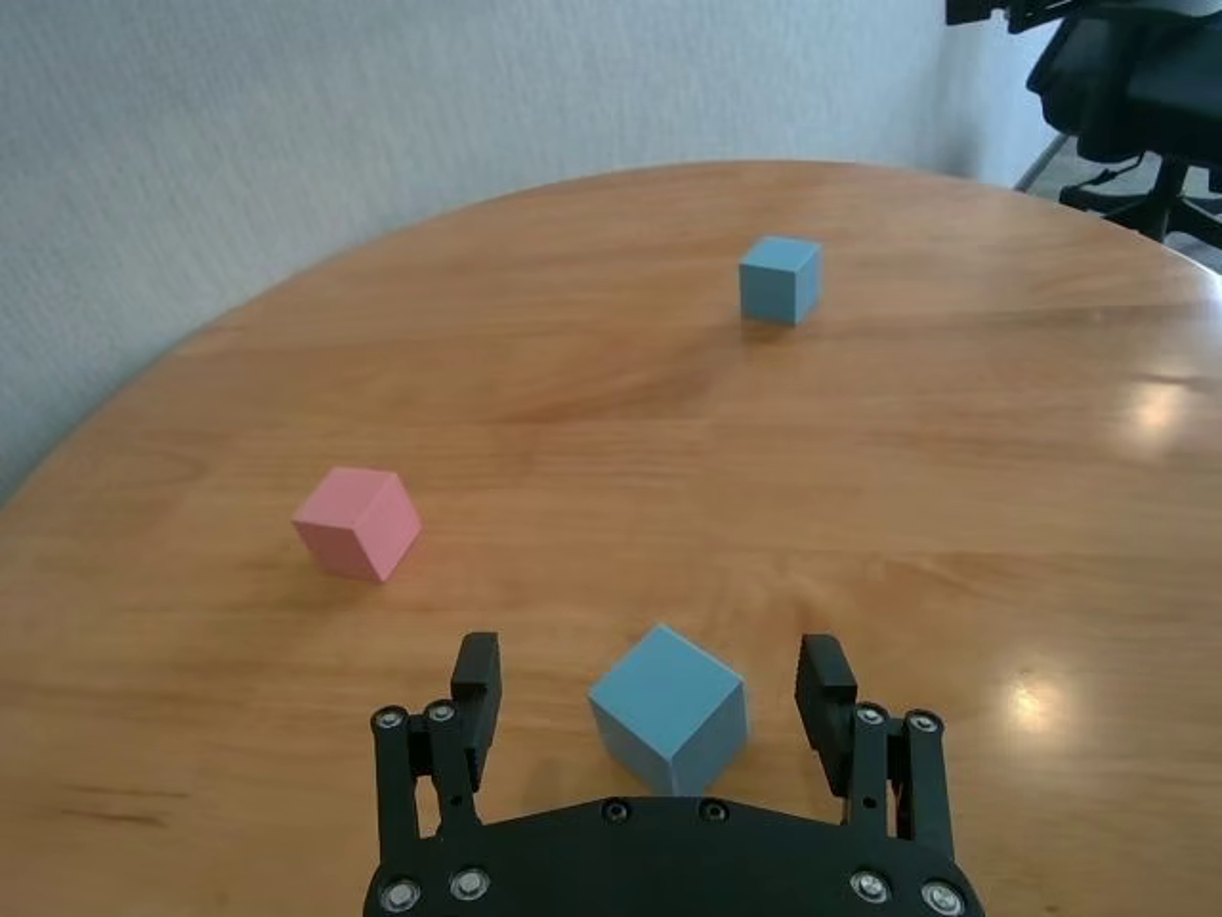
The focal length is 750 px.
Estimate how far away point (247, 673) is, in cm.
26.4
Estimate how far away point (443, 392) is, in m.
0.379
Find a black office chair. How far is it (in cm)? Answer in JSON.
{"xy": [1127, 98], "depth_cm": 131.8}
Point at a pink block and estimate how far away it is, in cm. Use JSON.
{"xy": [358, 522], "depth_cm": 26.9}
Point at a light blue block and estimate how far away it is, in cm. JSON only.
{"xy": [667, 709], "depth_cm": 19.1}
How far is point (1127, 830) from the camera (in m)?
0.180
